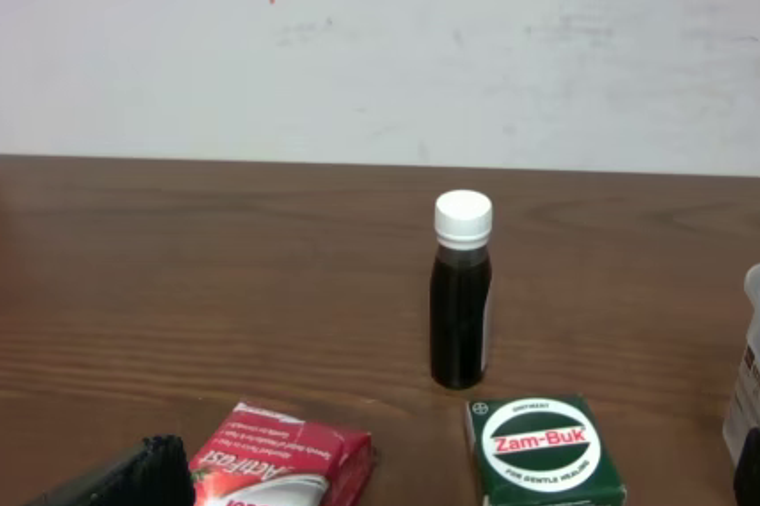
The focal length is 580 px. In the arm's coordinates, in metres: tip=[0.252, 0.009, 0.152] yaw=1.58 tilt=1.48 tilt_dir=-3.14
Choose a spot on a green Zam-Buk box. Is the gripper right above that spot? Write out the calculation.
Green Zam-Buk box: pixel (549, 483)
Where the gripper would land: below the image
Gap right in the image ≈ 0.050 m
Gap up in the image ≈ 0.105 m
Image right, in the arm's axes = (cos(yaw), sin(yaw)) = (cos(1.58), sin(1.58)) = (-0.009, 1.000)
Image up, in the arm's axes = (-sin(yaw), cos(yaw)) = (-1.000, -0.009)
Move = gap right * image right + gap up * image up = 0.050 * (-0.009, 1.000) + 0.105 * (-1.000, -0.009) = (-0.105, 0.049) m
Target = tip + move = (0.252, 0.009) + (-0.105, 0.049) = (0.147, 0.058) m
Distance to move = sqrt((-0.105)^2 + 0.049^2) = 0.116 m
Lined up (within 0.02 m)? 0.116 >= 0.02, so no
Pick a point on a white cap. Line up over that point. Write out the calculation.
White cap: pixel (464, 210)
Where the gripper would land: below the image
Gap right in the image ≈ 0.009 m
Gap up in the image ≈ 0.196 m
Image right, in the arm's axes = (cos(yaw), sin(yaw)) = (cos(1.58), sin(1.58)) = (-0.009, 1.000)
Image up, in the arm's axes = (-sin(yaw), cos(yaw)) = (-1.000, -0.009)
Move = gap right * image right + gap up * image up = 0.009 * (-0.009, 1.000) + 0.196 * (-1.000, -0.009) = (-0.196, 0.007) m
Target = tip + move = (0.252, 0.009) + (-0.196, 0.007) = (0.056, 0.016) m
Distance to move = sqrt((-0.196)^2 + 0.007^2) = 0.196 m
Lined up already (within 0.02 m)? 0.196 >= 0.02, so no
